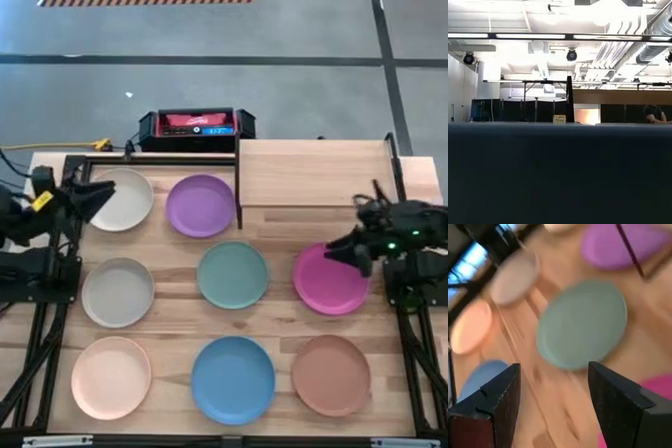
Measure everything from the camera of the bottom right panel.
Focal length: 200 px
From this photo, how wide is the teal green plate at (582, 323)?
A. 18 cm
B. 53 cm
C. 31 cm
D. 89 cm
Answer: A
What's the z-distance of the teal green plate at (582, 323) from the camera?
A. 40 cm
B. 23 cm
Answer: A
